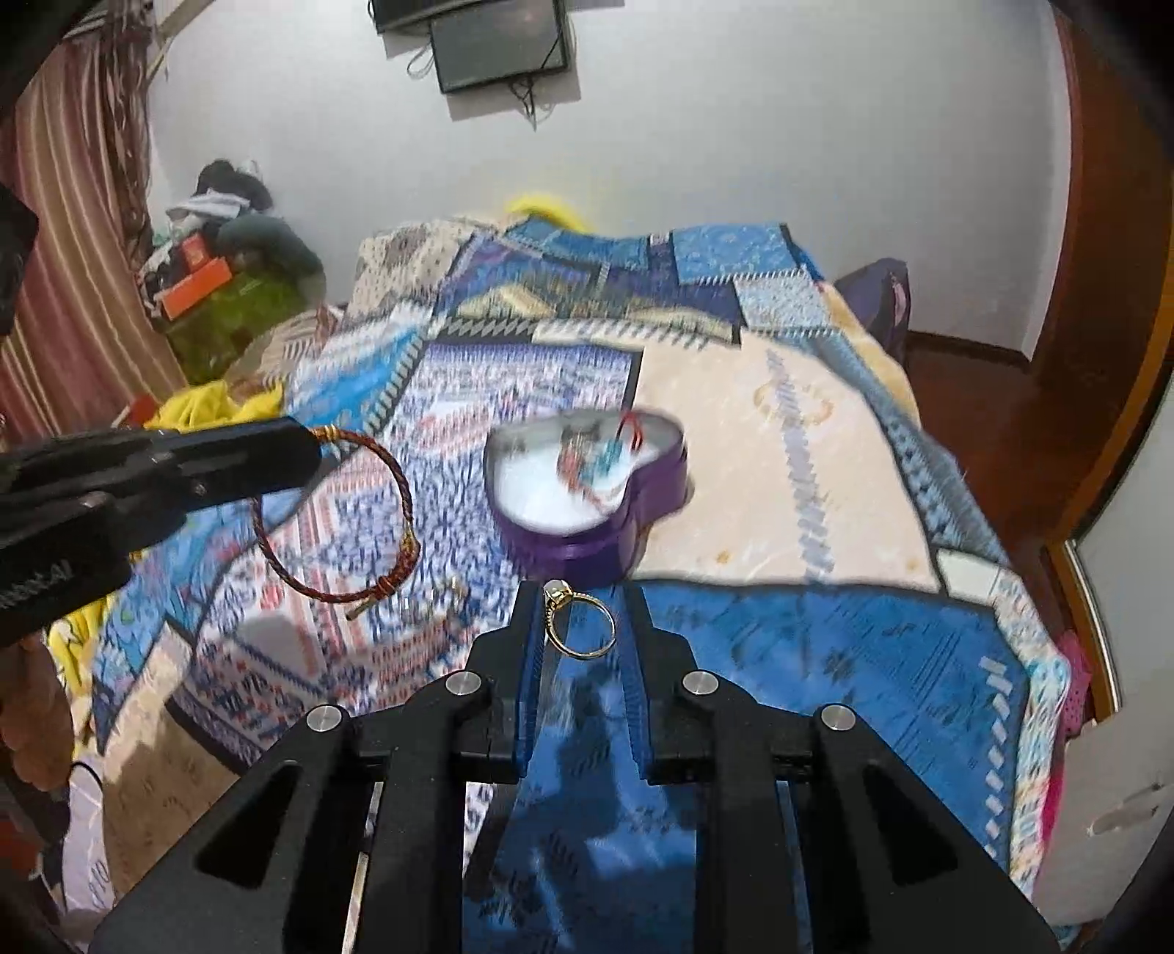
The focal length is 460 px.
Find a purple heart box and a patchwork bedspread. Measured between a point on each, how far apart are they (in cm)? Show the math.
Purple heart box: at (596, 555), depth: about 17.5 cm
Patchwork bedspread: at (829, 561), depth: about 16.9 cm
Difference in the image plane: about 10.0 cm
Depth difference = 17.5 - 16.9 = 0.6 cm
Distance = sqrt(difference in the image plane^2 + depth difference^2) = sqrt(10.0^2 + 0.6^2) = 10.0 cm
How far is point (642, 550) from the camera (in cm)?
19.8
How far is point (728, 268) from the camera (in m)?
0.608
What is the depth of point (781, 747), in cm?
6.2
